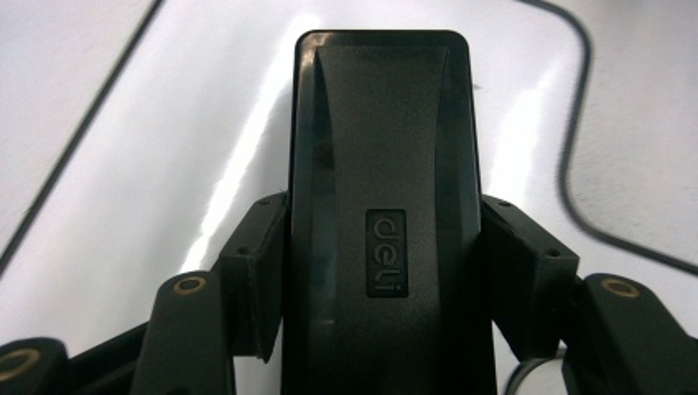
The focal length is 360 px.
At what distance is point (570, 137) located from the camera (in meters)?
0.128

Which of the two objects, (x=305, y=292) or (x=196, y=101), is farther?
(x=196, y=101)

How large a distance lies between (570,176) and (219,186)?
123mm

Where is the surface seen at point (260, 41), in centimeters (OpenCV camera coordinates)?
(-3.3, -5.8, 13.3)

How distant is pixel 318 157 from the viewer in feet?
0.274

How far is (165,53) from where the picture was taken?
0.432ft

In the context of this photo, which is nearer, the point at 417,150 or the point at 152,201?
the point at 417,150

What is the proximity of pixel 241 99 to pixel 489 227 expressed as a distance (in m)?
0.095

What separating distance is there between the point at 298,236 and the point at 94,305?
81mm

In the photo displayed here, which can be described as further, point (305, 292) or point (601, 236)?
point (601, 236)

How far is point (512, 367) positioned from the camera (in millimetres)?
107

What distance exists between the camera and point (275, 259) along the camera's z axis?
75 millimetres

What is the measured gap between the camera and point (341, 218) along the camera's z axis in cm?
8.0

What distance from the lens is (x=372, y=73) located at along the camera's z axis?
0.287ft

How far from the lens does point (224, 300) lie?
6.3 centimetres

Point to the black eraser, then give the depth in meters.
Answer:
(382, 214), 0.080 meters

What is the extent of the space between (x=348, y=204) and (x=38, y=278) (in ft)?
0.353

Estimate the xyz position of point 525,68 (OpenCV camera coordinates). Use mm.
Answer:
(66, -49, 133)
